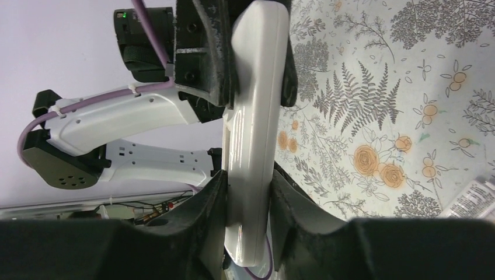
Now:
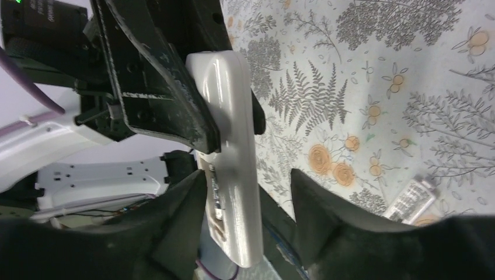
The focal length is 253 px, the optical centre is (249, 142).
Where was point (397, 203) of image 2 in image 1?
[454, 206]
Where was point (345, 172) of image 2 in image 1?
[394, 173]
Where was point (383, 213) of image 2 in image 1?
[436, 217]
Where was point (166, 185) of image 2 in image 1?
[210, 179]
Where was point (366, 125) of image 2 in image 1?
[420, 125]
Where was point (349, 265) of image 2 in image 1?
on the gripper
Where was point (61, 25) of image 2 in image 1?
moved
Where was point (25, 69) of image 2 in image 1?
moved
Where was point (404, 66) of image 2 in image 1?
[467, 63]
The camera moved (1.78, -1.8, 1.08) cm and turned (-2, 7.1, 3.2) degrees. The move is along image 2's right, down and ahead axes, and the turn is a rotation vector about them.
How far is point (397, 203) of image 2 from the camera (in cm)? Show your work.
Same point in image 1: (454, 206)
Lens distortion: small
Without the rotation = (454, 206) rotated by (2, -7.1, -3.2) degrees = (408, 182)
Disparity in y = 182 − 203 = -21 px
Pixels from centre = 182 − 142 = 40 px
Depth = (focal length × move down − pixels from centre × move ahead) ÷ disparity = (253 × (-1.8) − 40 × 1.08) ÷ (-21) = (-455.4 − 43.2) ÷ (-21) = -498.6 ÷ (-21) = 23.7 cm
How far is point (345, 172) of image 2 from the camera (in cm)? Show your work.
Same point in image 1: (394, 173)
Lens distortion: small
Without the rotation = (394, 173) rotated by (2, -7.1, -3.2) degrees = (356, 156)
Disparity in y = 156 − 172 = -16 px
Pixels from centre = 156 − 142 = 14 px
Depth = (focal length × move down − pixels from centre × move ahead) ÷ disparity = (253 × (-1.8) − 14 × 1.08) ÷ (-16) = (-455.4 − 15.12) ÷ (-16) = -470.52 ÷ (-16) = 29.4 cm
